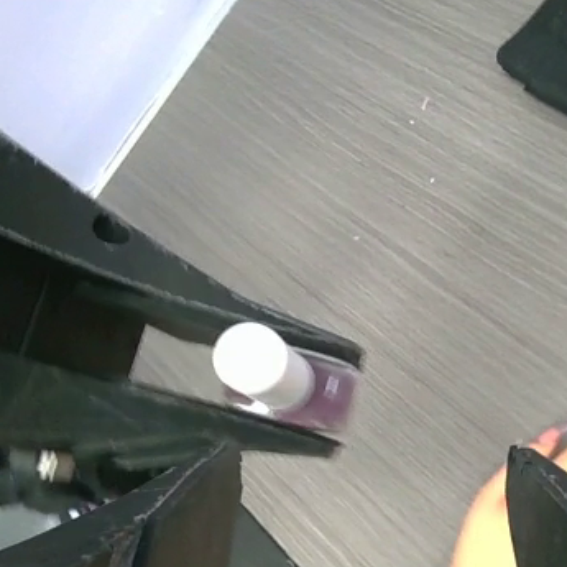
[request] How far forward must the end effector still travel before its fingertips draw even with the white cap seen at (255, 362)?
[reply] 1.2 centimetres
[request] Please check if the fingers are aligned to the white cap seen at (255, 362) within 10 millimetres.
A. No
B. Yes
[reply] A. No
